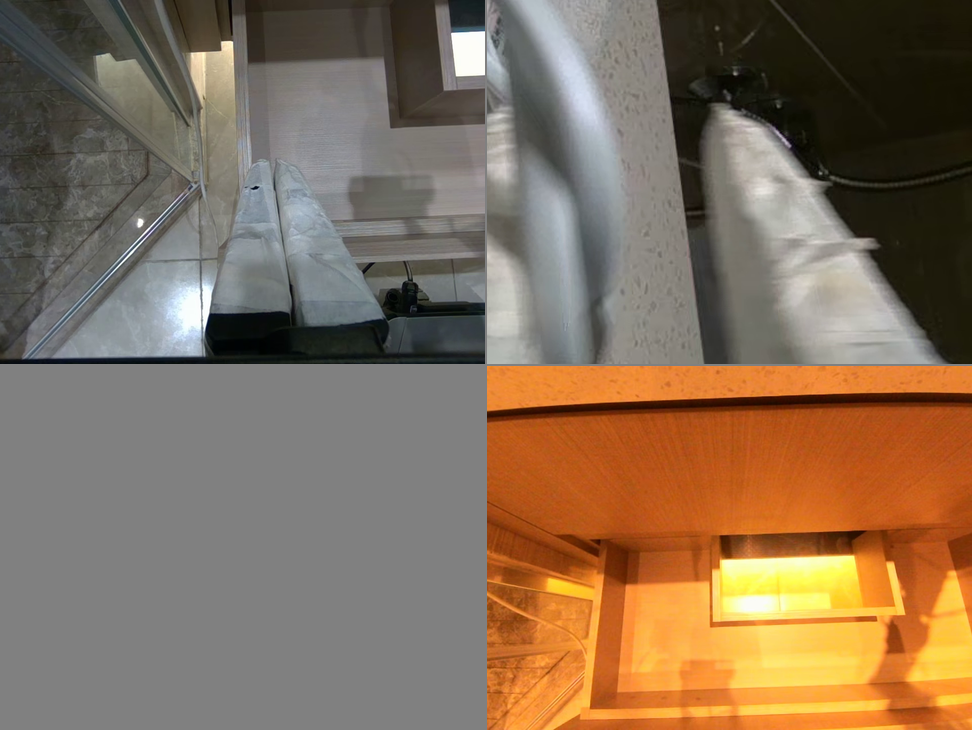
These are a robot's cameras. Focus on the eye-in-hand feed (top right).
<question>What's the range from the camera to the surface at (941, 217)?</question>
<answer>about 1148mm</answer>
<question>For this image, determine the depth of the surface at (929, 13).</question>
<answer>about 651mm</answer>
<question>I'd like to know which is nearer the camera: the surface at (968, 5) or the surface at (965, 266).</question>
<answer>the surface at (968, 5)</answer>
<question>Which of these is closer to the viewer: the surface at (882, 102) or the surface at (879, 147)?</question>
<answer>the surface at (882, 102)</answer>
